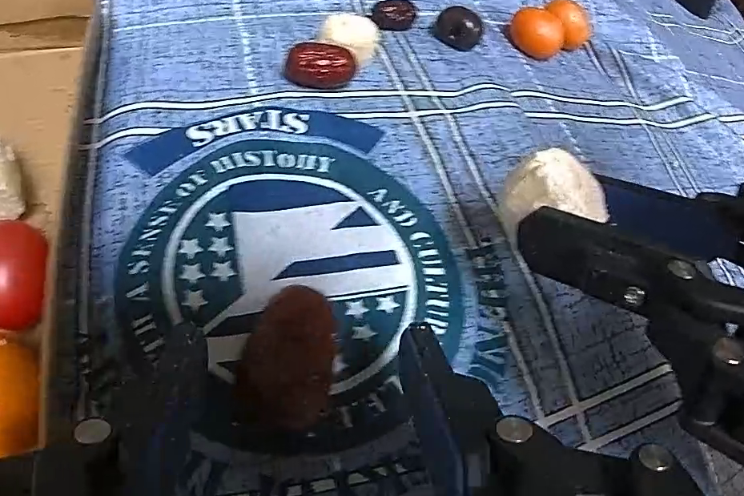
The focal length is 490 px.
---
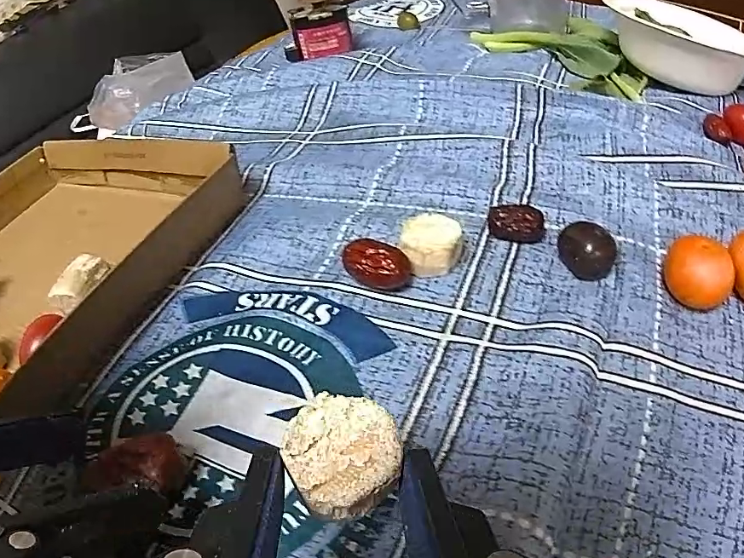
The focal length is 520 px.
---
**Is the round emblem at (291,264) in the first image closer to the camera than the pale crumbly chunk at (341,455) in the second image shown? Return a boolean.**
false

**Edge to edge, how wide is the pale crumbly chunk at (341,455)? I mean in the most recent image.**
2.7 cm

